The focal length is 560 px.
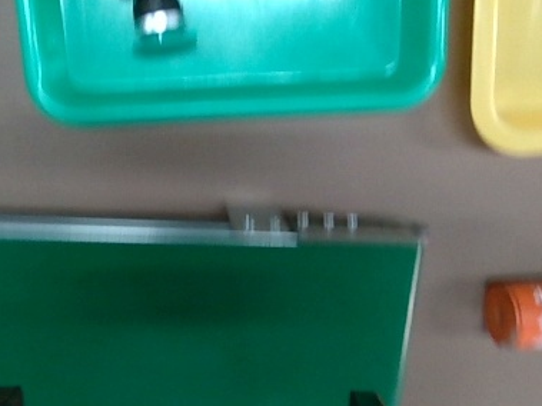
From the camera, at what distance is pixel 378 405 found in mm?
140

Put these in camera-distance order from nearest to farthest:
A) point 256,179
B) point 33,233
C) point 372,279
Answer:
point 33,233 < point 372,279 < point 256,179

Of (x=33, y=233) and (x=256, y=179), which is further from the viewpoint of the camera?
(x=256, y=179)

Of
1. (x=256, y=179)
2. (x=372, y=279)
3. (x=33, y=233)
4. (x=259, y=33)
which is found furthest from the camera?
(x=256, y=179)

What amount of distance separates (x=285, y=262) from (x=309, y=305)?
31mm

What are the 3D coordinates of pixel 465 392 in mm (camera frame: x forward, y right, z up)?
(439, 150, -147)

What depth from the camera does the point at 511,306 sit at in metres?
0.391

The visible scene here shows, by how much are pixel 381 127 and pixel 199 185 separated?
0.127 m

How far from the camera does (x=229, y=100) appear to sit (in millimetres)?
339

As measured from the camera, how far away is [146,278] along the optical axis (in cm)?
30.7

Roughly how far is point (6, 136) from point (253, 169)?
0.163 meters

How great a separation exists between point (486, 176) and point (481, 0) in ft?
0.390

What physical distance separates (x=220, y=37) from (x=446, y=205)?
19.3cm

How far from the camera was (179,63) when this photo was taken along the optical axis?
34.7 cm

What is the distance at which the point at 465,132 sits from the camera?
15.07 inches

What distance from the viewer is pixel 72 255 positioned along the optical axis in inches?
11.73

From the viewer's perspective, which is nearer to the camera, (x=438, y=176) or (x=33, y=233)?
(x=33, y=233)

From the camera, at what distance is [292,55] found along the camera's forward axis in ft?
1.162

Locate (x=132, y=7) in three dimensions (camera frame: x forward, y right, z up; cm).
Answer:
(33.5, -8.6, 12.1)

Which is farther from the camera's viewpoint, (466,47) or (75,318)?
(466,47)

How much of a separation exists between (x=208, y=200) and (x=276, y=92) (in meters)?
0.086

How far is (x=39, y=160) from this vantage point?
35.2 centimetres

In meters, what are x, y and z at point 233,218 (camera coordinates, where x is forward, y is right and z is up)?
(0.347, -0.024, -0.009)
